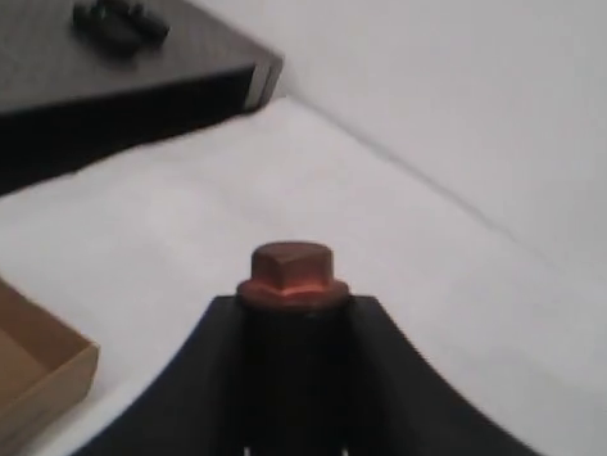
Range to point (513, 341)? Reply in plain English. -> Along the camera's viewing axis, point (513, 341) is 0.597 m out.
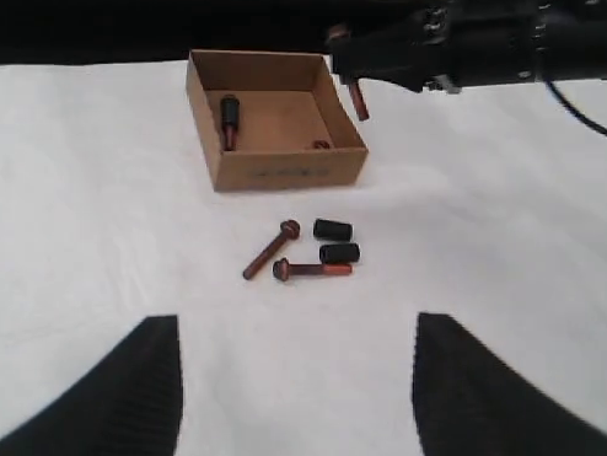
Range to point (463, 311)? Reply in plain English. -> Along the camera's viewing axis, point (463, 311) is 0.545 m out.
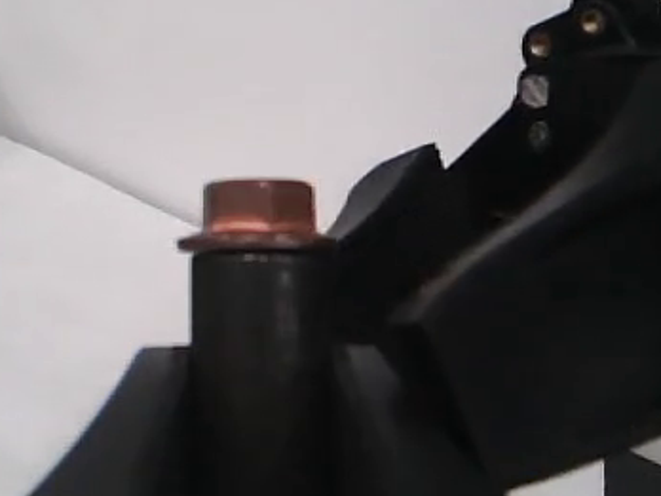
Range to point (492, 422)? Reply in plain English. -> Along the camera's viewing axis, point (492, 422) is 0.121 m out.
